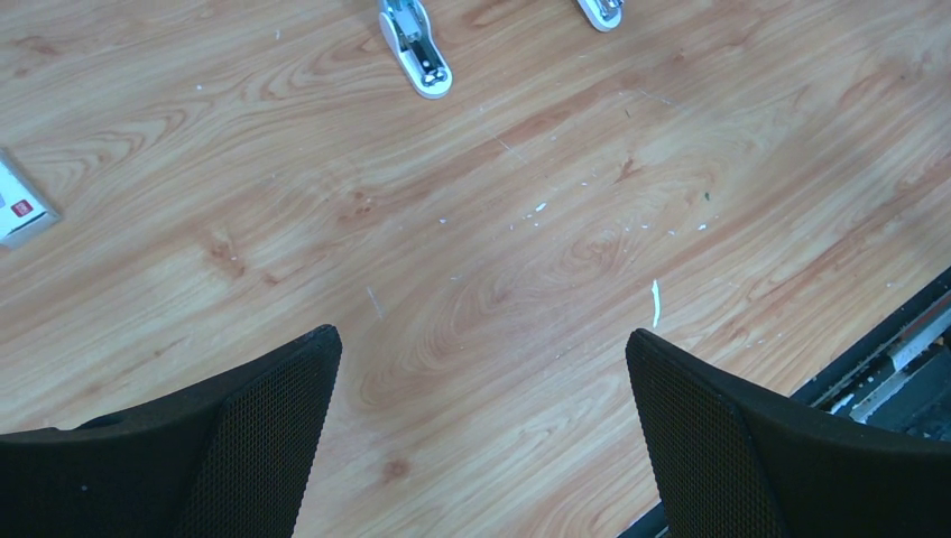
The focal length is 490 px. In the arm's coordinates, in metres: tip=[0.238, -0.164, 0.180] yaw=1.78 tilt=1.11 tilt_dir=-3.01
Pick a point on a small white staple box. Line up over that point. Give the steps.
Small white staple box: pixel (28, 215)
Where the gripper would land: (444, 361)
Error right in the image ~ -0.243 m
Error up in the image ~ 0.074 m
Image right, in the arm's axes = (cos(yaw), sin(yaw)) = (cos(1.78), sin(1.78)) = (-0.208, 0.978)
Image up, in the arm's axes = (-sin(yaw), cos(yaw)) = (-0.978, -0.208)
Move = error right * image right + error up * image up = -0.243 * (-0.208, 0.978) + 0.074 * (-0.978, -0.208) = (-0.022, -0.253) m
Goal = tip + move = (0.238, -0.164) + (-0.022, -0.253) = (0.216, -0.417) m
Length of the move = sqrt((-0.022)**2 + (-0.253)**2) = 0.254 m
Lined up to begin with (within 0.02 m)? 0.254 >= 0.02, so no
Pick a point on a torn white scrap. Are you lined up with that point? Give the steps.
Torn white scrap: pixel (655, 288)
Where the gripper would land: (444, 361)
Error right in the image ~ 0.150 m
Error up in the image ~ 0.055 m
Image right, in the arm's axes = (cos(yaw), sin(yaw)) = (cos(1.78), sin(1.78)) = (-0.208, 0.978)
Image up, in the arm's axes = (-sin(yaw), cos(yaw)) = (-0.978, -0.208)
Move = error right * image right + error up * image up = 0.150 * (-0.208, 0.978) + 0.055 * (-0.978, -0.208) = (-0.085, 0.135) m
Goal = tip + move = (0.238, -0.164) + (-0.085, 0.135) = (0.153, -0.029) m
Length of the move = sqrt((-0.085)**2 + 0.135**2) = 0.160 m
Lined up (within 0.02 m)? 0.160 >= 0.02, so no
